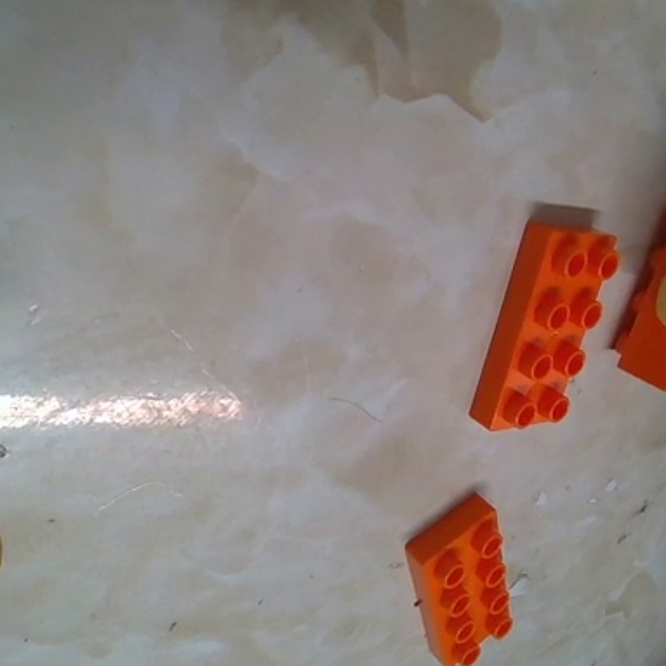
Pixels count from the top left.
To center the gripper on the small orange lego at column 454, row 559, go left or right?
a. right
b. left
a
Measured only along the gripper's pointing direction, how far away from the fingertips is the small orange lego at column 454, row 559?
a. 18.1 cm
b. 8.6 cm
b
